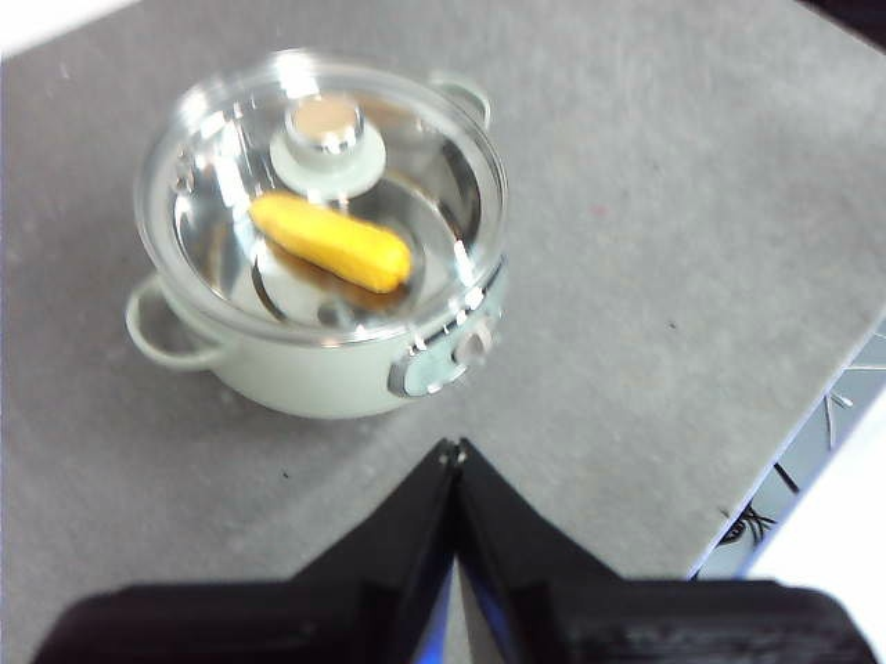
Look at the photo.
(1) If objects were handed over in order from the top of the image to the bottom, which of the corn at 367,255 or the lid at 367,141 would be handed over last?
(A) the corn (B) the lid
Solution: A
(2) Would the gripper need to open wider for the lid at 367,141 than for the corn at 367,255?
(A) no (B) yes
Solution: B
